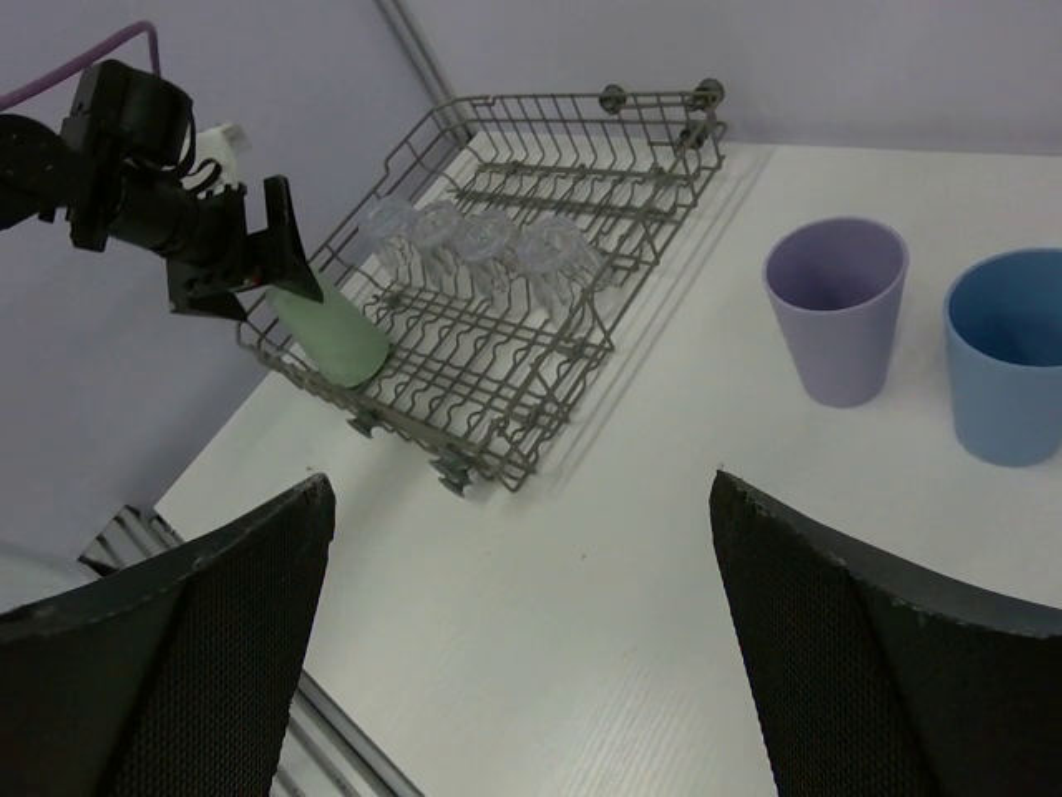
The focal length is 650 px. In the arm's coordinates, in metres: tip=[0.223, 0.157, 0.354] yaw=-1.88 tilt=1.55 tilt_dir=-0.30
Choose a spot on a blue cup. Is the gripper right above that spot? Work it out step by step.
Blue cup: pixel (1004, 306)
Where the gripper would land: (750, 758)
Offset right in the picture ~ 0.215 m
Offset up in the picture ~ 0.214 m
Picture right, in the arm's axes = (cos(yaw), sin(yaw)) = (cos(-1.88), sin(-1.88)) = (-0.304, -0.953)
Picture up, in the arm's axes = (-sin(yaw), cos(yaw)) = (0.953, -0.304)
Move = offset right * picture right + offset up * picture up = 0.215 * (-0.304, -0.953) + 0.214 * (0.953, -0.304) = (0.139, -0.270) m
New position = tip + move = (0.223, 0.157) + (0.139, -0.270) = (0.362, -0.113) m
Distance to move = sqrt(0.139**2 + (-0.270)**2) = 0.304 m
Lined up (within 0.02 m)? 0.304 >= 0.02, so no
